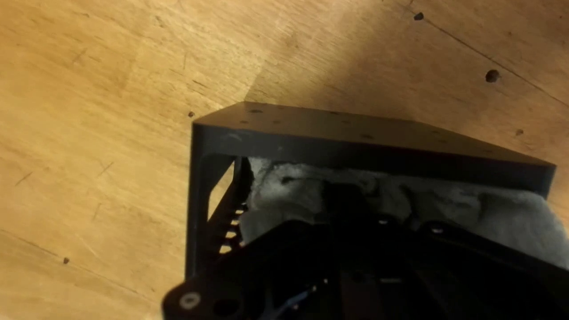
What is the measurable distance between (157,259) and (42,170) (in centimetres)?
11.5

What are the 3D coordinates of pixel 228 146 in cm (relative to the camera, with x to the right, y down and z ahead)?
(-2.2, -0.6, 12.8)

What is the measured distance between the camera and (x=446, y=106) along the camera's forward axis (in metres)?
0.243

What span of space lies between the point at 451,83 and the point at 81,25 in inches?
10.72

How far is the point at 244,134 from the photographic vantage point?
4.96 inches

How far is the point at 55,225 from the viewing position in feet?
0.891

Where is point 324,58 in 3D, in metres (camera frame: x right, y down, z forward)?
(0.028, -0.076, 0.237)

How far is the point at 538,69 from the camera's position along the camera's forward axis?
0.236 meters

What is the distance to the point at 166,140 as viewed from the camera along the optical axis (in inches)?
9.98

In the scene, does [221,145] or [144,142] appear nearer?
[221,145]

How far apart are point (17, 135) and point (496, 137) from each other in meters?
0.370

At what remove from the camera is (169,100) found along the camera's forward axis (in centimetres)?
24.6

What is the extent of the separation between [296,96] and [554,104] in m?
0.191

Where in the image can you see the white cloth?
(284, 189)

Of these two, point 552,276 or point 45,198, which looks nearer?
point 552,276

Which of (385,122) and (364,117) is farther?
(364,117)

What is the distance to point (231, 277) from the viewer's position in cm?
9.4

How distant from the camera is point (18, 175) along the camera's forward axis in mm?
262
